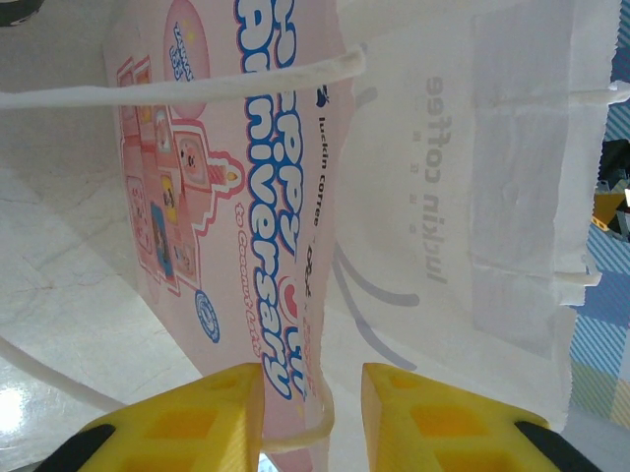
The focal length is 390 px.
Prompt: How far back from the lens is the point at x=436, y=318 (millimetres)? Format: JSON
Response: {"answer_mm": 229}

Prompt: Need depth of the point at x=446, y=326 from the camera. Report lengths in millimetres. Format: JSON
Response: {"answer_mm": 225}

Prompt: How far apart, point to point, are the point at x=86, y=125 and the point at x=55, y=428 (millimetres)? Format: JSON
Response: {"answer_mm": 255}

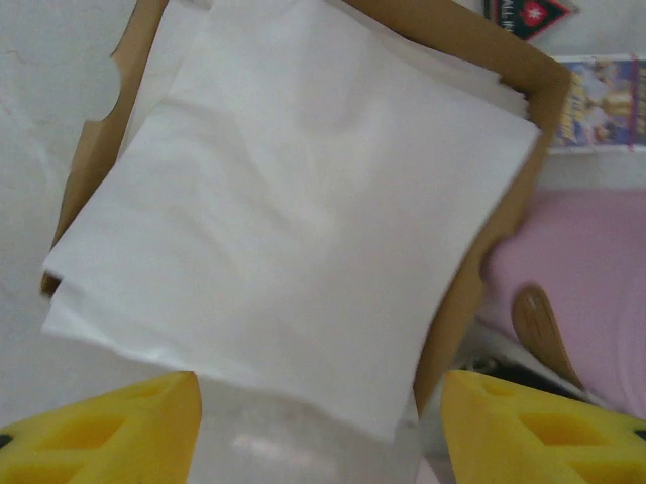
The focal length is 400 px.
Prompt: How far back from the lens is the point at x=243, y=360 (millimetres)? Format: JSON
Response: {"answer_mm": 207}

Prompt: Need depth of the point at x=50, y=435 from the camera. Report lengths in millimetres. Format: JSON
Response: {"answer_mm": 65}

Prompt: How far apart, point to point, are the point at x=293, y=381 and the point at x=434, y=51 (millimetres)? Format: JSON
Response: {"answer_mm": 206}

